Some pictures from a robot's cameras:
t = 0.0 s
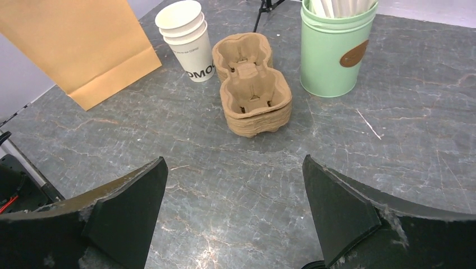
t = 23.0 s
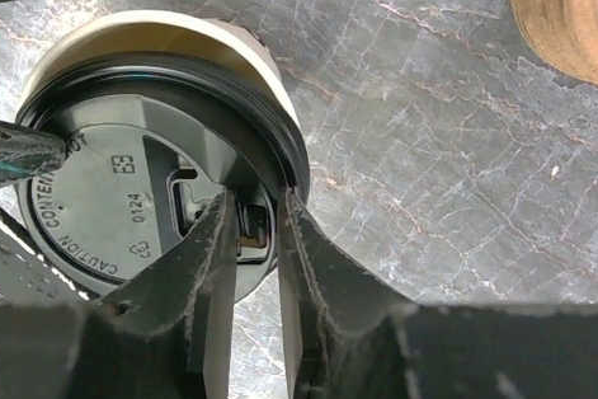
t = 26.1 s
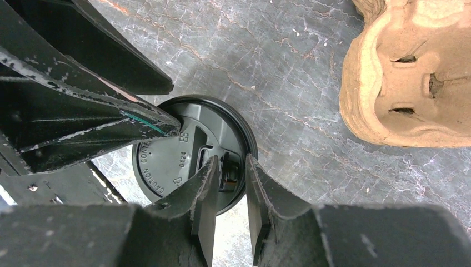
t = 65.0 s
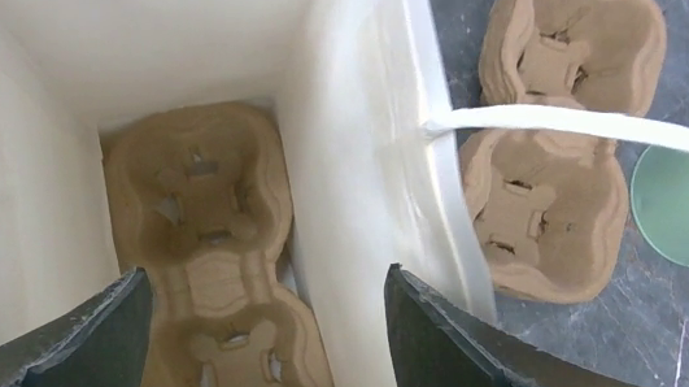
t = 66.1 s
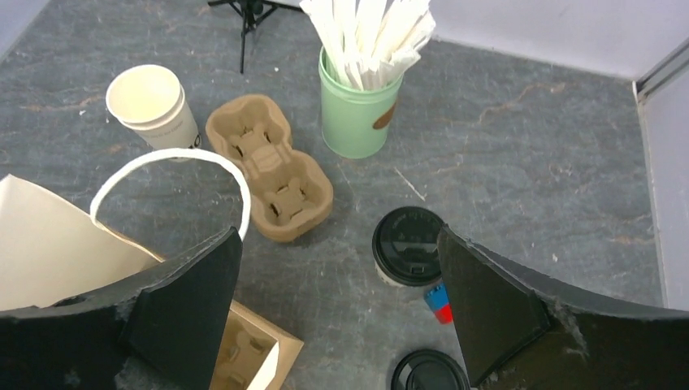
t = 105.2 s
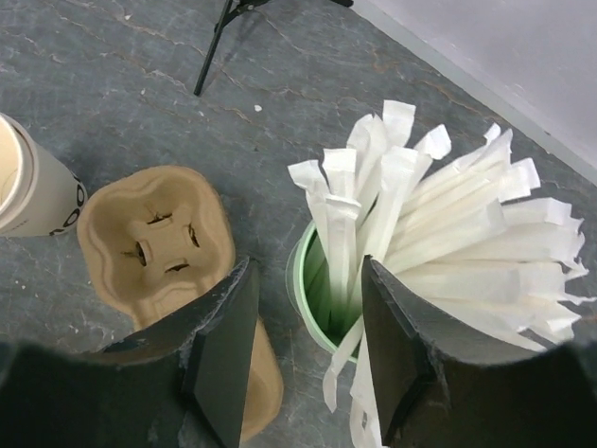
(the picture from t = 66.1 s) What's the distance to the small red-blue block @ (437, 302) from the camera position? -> 44 centimetres.
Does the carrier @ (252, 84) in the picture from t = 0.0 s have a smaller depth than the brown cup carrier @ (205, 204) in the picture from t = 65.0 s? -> No.
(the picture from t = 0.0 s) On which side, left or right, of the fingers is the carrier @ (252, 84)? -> Right.
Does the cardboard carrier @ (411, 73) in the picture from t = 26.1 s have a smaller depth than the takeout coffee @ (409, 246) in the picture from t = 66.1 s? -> Yes.
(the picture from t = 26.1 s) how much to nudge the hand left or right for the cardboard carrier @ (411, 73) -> Right 16 centimetres.
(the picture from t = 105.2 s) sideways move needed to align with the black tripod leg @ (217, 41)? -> Left 9 centimetres.
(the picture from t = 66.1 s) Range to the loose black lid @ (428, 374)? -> 42 centimetres.
